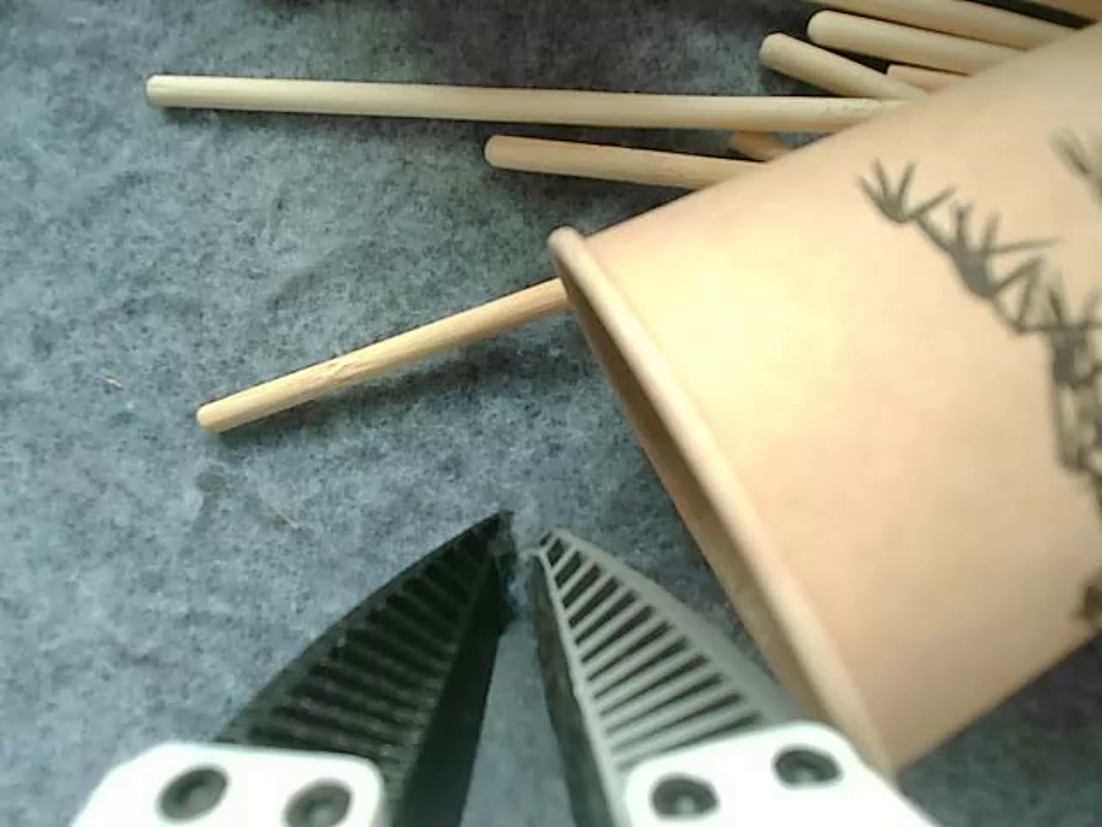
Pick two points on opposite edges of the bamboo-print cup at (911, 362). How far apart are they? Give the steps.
Real span: about 5.5 cm
Edge pixels: (827, 140), (1032, 678)
Span in pixels = sqrt((1032 - 827)^2 + (678 - 140)^2) = 576 px
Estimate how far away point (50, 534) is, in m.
0.15
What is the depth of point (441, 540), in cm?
13.8
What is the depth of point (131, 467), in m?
0.15
